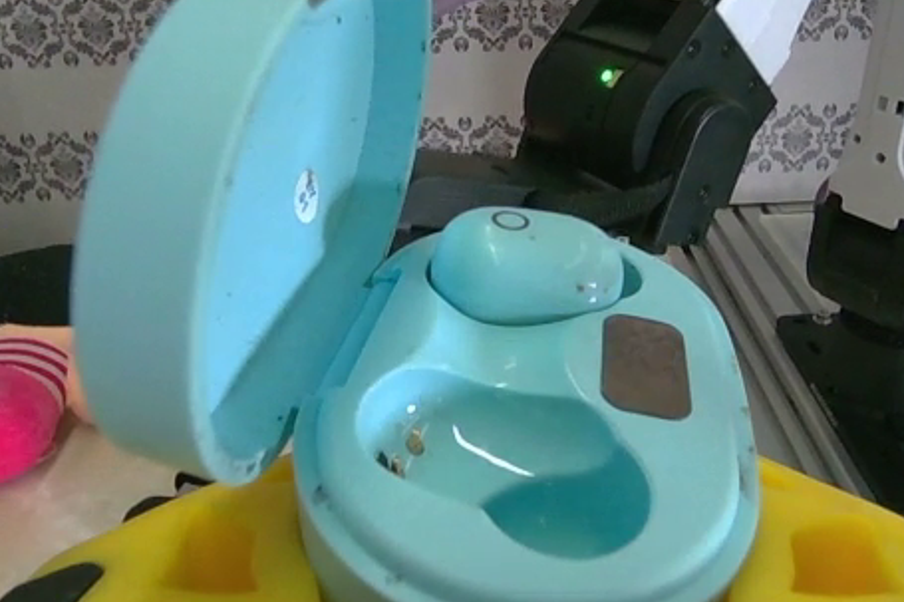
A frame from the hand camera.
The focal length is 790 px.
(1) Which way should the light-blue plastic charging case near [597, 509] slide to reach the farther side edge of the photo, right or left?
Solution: Left.
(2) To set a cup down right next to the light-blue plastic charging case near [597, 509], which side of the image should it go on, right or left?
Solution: Right.
